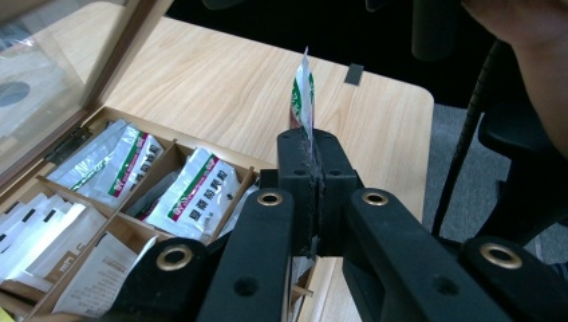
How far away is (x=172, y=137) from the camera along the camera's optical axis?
0.239 metres

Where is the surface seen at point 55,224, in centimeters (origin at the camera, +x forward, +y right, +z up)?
(20.1, -15.9, -4.4)

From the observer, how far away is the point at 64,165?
0.216m

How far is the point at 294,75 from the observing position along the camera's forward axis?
0.418 metres

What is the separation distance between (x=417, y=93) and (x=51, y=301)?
0.440m

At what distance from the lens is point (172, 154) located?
0.237 meters

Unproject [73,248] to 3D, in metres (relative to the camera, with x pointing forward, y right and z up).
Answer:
(0.192, -0.141, -0.058)

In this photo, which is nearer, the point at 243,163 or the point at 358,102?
the point at 243,163

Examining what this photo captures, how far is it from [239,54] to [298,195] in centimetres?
40.3

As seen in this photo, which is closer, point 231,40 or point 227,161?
point 227,161

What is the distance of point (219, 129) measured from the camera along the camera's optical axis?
1.143 ft

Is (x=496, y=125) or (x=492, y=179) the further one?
(x=492, y=179)

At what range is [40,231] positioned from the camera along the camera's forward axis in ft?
0.651

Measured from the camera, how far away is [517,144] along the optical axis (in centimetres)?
31.7

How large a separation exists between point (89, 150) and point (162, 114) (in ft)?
0.458

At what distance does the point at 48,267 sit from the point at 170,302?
189 mm

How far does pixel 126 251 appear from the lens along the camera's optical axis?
20.6 centimetres

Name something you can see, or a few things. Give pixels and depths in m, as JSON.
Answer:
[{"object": "box", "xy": [168, 132], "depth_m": 0.241}]
